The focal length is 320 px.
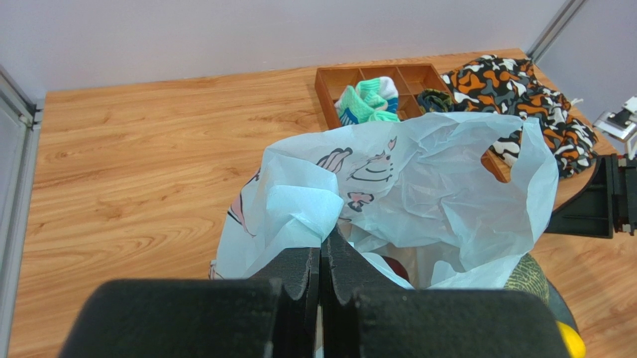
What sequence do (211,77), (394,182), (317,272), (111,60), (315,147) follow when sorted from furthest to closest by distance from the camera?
(211,77) → (111,60) → (394,182) → (315,147) → (317,272)

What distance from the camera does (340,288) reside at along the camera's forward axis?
73mm

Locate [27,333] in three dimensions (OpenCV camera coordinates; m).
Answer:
(-0.347, 0.178, 0.376)

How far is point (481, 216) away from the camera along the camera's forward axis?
0.22 meters

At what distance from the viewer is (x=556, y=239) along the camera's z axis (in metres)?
0.56

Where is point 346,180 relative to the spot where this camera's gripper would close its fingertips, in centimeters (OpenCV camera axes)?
(1.5, -2.0, 4.5)

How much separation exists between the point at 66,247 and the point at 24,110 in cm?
30.5

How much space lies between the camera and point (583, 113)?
81.6 cm

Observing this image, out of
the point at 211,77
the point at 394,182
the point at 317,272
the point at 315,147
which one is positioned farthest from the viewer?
the point at 211,77

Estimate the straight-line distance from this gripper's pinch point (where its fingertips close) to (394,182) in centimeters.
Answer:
8.8

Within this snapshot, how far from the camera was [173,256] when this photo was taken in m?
0.45

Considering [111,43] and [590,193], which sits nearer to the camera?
[590,193]

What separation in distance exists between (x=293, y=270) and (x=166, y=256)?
0.42 meters

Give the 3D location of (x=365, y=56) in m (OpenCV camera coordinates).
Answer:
(0.097, -0.286, 0.733)

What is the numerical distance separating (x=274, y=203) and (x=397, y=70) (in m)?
0.63

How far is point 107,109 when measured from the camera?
0.57 metres

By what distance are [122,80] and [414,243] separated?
616 mm

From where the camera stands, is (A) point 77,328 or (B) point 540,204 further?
(B) point 540,204

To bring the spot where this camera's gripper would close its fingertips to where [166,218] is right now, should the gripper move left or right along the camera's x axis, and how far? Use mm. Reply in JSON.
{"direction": "left", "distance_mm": 230}

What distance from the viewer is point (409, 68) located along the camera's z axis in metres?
0.70

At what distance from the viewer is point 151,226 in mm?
466

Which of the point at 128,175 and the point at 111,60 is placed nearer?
the point at 128,175

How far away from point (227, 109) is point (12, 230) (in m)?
0.36

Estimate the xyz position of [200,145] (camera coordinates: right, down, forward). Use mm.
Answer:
(-211, -62, 554)

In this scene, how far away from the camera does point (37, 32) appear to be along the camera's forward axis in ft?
1.61

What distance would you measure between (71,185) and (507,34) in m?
0.99

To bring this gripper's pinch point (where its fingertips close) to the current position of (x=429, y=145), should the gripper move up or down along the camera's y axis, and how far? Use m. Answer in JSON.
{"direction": "up", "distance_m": 0.043}
